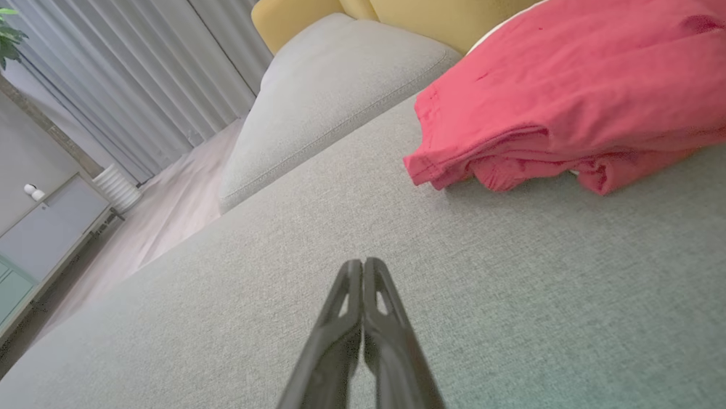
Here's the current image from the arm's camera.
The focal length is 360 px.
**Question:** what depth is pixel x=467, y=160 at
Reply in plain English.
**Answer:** About 21.3 cm from the camera.

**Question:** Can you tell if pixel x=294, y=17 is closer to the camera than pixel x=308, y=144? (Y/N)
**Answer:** N

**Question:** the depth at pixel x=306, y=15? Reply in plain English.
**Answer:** Looks like 269.5 cm.

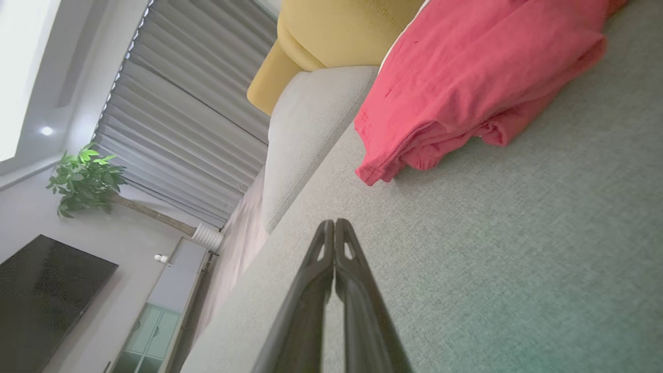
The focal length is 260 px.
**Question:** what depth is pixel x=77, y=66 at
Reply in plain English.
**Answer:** About 271.2 cm from the camera.

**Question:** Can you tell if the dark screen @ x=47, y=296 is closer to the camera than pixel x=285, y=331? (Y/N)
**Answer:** N

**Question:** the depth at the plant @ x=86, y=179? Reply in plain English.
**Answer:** Looks like 283.2 cm.

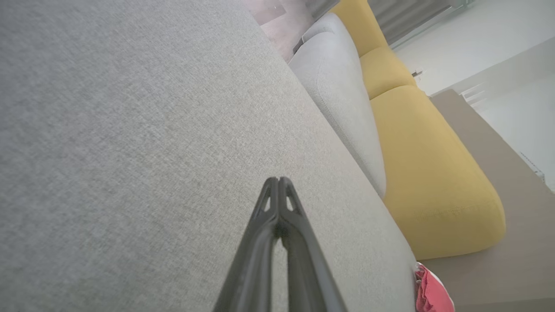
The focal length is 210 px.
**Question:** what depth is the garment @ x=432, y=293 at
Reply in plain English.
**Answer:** About 43.4 cm from the camera.

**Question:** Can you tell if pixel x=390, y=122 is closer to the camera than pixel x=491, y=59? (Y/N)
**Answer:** Y

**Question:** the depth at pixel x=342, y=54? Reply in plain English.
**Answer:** Looks like 118.1 cm.

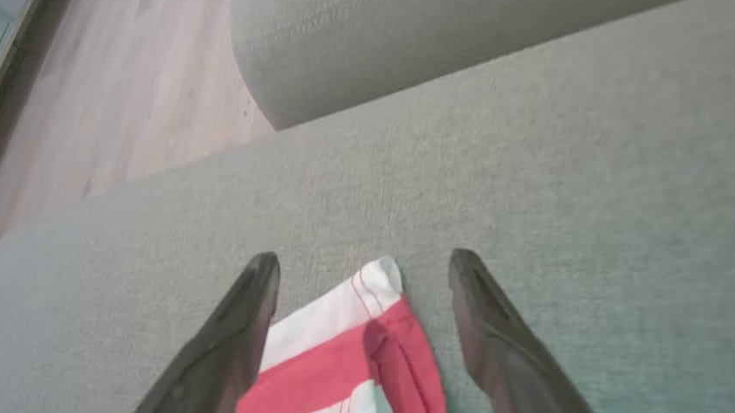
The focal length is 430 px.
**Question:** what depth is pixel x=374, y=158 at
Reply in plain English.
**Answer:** About 21.0 cm from the camera.

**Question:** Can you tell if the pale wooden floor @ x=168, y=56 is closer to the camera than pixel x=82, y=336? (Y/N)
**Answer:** N

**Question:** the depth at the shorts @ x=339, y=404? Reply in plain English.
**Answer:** Looks like 15.4 cm.

